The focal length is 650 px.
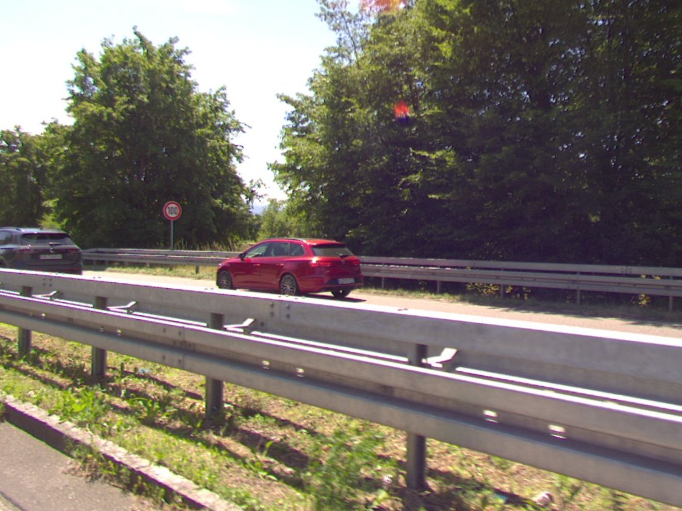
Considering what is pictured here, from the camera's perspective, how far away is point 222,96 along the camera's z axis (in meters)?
41.1

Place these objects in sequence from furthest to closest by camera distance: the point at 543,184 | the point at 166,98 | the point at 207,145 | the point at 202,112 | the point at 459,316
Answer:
the point at 202,112 → the point at 207,145 → the point at 166,98 → the point at 543,184 → the point at 459,316

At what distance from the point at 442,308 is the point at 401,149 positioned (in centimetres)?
654

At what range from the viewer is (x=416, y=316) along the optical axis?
13327mm

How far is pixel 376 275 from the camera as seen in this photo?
13131 mm

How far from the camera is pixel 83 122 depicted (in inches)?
1313

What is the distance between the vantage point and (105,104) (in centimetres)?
3378

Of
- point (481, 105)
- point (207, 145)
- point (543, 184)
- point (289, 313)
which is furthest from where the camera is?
point (207, 145)

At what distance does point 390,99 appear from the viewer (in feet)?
69.2

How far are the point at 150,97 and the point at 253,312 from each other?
76.8 feet

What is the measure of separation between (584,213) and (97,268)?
11940 millimetres

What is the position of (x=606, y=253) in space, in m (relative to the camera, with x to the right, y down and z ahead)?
(6.75, -0.03, 15.89)

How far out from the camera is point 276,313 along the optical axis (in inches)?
556

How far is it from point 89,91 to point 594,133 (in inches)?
1117

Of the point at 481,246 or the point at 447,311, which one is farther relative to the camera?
the point at 481,246

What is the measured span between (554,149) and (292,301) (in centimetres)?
834

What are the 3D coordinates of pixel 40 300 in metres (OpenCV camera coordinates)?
(-3.58, 0.51, 8.35)

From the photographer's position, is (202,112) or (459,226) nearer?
(459,226)

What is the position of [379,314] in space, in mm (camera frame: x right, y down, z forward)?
(831, 1204, 13774)

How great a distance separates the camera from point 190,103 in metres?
37.6

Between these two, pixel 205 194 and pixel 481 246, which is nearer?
pixel 481 246

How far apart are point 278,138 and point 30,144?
3302 cm

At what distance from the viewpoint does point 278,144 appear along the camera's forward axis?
23842 millimetres
